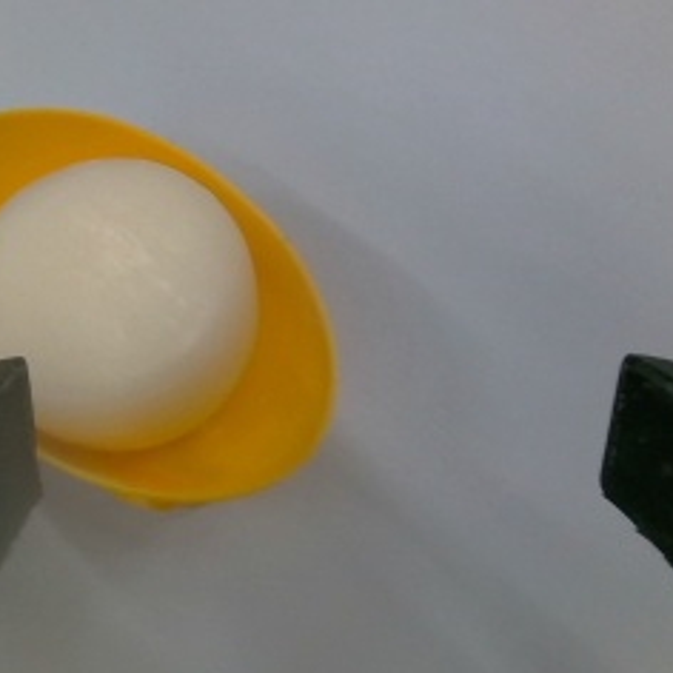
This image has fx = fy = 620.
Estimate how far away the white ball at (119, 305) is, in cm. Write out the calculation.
True size ≈ 6.7 cm
Edge pixels: (12, 198), (218, 403)
Size in pixels = sqrt((218 - 12)^2 + (403 - 198)^2) = 291 px
Distance = focal length * true size / size in pixels = 620 * 6.7 / 291 = 14.3 cm
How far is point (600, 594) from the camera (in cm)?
15.4
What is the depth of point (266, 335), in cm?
15.6
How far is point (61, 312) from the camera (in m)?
0.13
